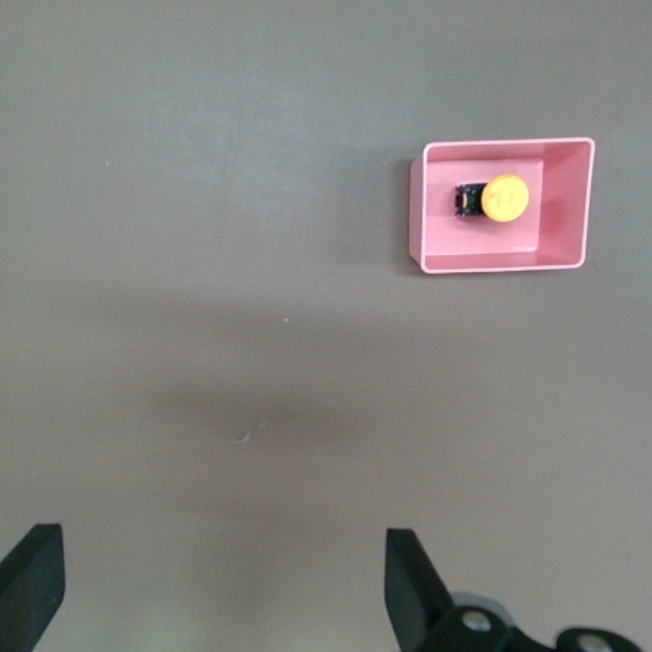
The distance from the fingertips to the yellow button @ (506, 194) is 39.9 cm.
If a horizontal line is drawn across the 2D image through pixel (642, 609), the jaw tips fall above it.
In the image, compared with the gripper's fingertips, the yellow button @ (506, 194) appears higher.
